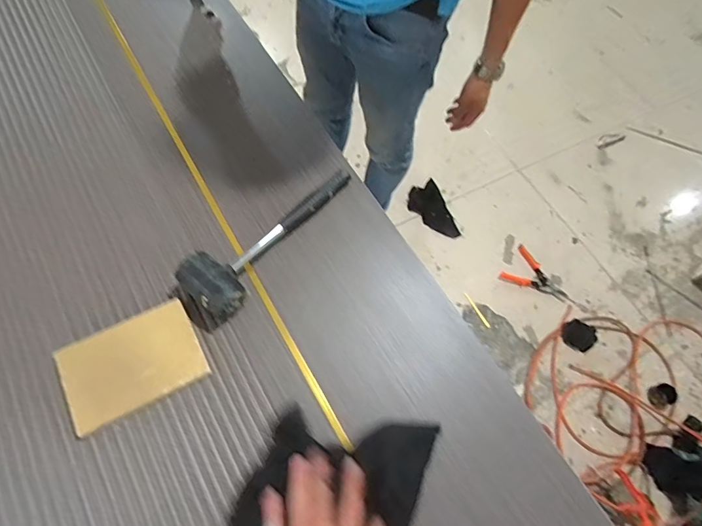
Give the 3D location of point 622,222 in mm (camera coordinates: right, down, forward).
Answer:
(1123, -166, 1736)

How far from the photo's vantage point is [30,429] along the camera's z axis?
17.12 inches

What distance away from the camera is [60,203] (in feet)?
1.831

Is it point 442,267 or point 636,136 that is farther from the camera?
point 636,136

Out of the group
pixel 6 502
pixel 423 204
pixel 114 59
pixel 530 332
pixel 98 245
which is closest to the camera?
pixel 6 502

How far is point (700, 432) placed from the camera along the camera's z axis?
136.1 cm

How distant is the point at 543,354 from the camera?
1.416 metres

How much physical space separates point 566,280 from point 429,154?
71.3 centimetres

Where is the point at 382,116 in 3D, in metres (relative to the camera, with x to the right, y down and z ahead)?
(0.075, -0.343, 0.985)

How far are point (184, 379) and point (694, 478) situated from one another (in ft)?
4.933

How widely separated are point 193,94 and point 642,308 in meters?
1.664

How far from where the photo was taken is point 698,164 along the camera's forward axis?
1.971 meters

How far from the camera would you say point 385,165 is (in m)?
1.203

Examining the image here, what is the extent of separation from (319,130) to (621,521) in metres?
1.391

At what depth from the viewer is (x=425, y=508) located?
433 millimetres

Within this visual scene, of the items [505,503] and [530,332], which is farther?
[530,332]

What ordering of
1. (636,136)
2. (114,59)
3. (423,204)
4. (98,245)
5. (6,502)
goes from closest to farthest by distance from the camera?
1. (6,502)
2. (98,245)
3. (114,59)
4. (423,204)
5. (636,136)

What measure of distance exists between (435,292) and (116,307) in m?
0.386

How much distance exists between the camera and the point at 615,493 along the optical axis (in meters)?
1.261

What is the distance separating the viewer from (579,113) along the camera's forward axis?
1950 millimetres

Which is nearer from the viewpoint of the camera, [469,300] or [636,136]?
[469,300]

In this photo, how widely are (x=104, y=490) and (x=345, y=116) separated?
111.7cm

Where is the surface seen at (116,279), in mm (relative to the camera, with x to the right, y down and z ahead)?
(-285, 21, 514)
